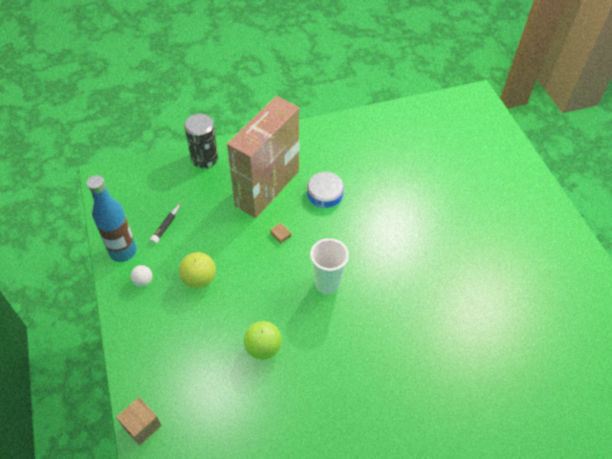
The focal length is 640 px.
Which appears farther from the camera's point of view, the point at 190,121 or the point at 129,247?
the point at 190,121

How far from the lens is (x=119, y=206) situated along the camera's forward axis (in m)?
1.27

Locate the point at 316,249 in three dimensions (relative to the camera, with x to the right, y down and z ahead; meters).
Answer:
(0.022, 0.039, 1.276)

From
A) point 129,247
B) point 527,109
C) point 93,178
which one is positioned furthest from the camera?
point 527,109

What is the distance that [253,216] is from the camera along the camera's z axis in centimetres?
143.6

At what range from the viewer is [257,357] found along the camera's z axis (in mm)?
1206

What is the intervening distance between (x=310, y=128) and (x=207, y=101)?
1.12 m

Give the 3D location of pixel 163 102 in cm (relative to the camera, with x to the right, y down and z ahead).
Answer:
(-57.6, -51.4, 260.1)

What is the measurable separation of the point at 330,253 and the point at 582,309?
0.53 m

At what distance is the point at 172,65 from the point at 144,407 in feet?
6.29

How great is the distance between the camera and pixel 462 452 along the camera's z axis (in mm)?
1141

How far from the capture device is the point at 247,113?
2.57 meters

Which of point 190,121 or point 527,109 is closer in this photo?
point 190,121

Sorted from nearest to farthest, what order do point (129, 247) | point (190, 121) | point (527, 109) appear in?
1. point (129, 247)
2. point (190, 121)
3. point (527, 109)

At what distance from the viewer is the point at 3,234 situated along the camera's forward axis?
2212 millimetres

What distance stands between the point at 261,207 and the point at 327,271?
276 mm

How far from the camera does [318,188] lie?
144.7 cm

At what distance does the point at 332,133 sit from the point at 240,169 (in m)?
0.35

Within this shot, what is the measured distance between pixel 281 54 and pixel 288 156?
4.888 feet

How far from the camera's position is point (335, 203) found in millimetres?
1448

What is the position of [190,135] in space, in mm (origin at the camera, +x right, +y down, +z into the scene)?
(-258, -211, 1433)

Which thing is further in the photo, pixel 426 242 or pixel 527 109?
pixel 527 109

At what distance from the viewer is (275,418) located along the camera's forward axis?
3.852 feet
